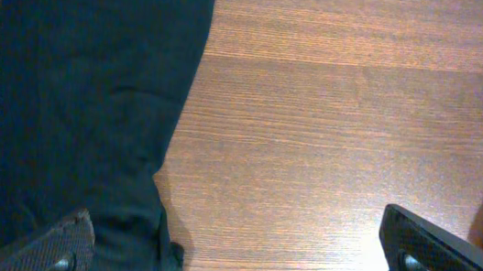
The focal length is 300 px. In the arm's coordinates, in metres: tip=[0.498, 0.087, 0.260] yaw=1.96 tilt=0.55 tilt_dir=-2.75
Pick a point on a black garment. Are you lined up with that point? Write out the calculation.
Black garment: pixel (101, 37)
Where the gripper would land: (238, 165)
Offset right in the image ≈ -0.171 m
Offset up in the image ≈ 0.155 m
Image right, in the arm's axes = (cos(yaw), sin(yaw)) = (cos(1.96), sin(1.96)) = (-0.379, 0.925)
Image up, in the arm's axes = (-sin(yaw), cos(yaw)) = (-0.925, -0.379)
Move = offset right · image right + offset up · image up = -0.171 · (-0.379, 0.925) + 0.155 · (-0.925, -0.379) = (-0.079, -0.217) m
New position = tip + move = (0.498, 0.087) + (-0.079, -0.217) = (0.419, -0.130) m
Distance to move = √((-0.079)² + (-0.217)²) = 0.231 m
Lined up (within 0.02 m)? 0.231 ≥ 0.02, so no
